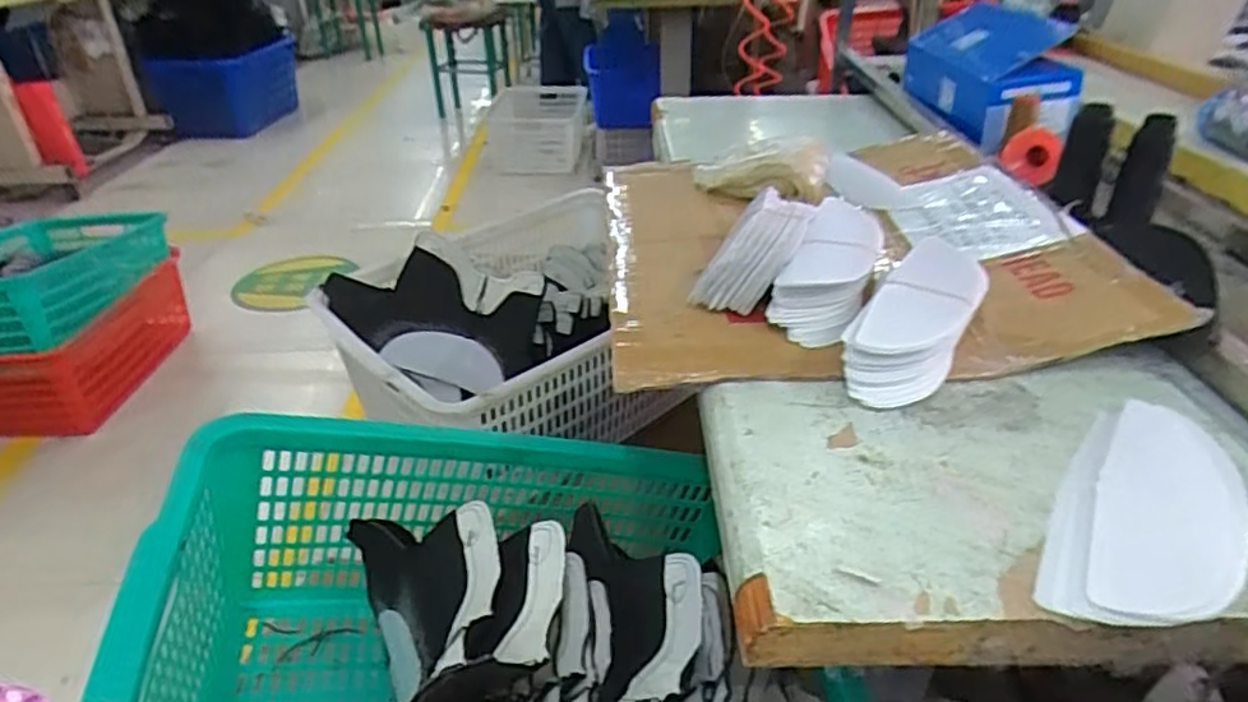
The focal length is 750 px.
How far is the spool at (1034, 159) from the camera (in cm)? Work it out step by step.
Endpoints: (998, 154), (1061, 154)
Actual span ~ 7.9 cm
Apparent span = 1061 - 998 = 63 px
Depth = focal length * actual span / apparent span = 750 * 7.9 / 63 = 94.0 cm
